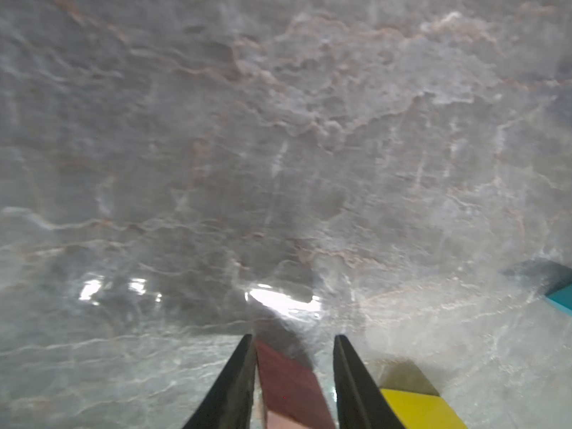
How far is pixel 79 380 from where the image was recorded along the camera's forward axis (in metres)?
0.087

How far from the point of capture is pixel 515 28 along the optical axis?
0.090 m

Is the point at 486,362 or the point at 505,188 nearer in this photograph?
the point at 505,188

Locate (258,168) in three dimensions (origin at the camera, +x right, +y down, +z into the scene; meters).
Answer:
(-0.009, -0.014, 0.081)

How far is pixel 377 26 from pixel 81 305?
128 millimetres

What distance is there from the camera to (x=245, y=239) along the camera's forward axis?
87mm

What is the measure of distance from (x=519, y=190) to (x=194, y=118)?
0.500 feet

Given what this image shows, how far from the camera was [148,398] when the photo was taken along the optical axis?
0.096 m

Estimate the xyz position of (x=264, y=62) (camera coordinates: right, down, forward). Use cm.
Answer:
(-0.7, -4.3, 7.2)

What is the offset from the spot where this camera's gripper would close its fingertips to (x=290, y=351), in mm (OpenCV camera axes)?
(0, 8, 13)

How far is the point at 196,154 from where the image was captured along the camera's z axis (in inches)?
2.94

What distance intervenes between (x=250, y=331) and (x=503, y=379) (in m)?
0.199

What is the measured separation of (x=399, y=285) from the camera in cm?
11.4

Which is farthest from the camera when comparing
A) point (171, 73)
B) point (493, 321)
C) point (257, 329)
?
point (493, 321)

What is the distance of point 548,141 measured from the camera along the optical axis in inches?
4.44

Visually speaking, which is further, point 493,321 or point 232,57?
point 493,321

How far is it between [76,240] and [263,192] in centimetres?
5.8

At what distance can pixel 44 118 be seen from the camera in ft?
0.206

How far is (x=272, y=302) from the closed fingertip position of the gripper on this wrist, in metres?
0.018

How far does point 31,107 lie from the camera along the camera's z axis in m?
0.062

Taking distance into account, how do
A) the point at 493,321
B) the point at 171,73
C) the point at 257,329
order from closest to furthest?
the point at 171,73 < the point at 257,329 < the point at 493,321

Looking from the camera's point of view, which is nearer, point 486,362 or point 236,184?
point 236,184

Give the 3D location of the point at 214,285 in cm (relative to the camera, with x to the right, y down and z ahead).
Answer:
(-2.6, 2.5, 8.9)

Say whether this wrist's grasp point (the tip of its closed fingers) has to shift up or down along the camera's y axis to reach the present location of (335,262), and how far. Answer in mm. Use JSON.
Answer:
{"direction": "up", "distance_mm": 31}

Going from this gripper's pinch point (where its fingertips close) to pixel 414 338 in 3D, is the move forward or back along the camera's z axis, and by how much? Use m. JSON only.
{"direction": "forward", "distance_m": 0.034}

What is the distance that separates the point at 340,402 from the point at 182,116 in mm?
87
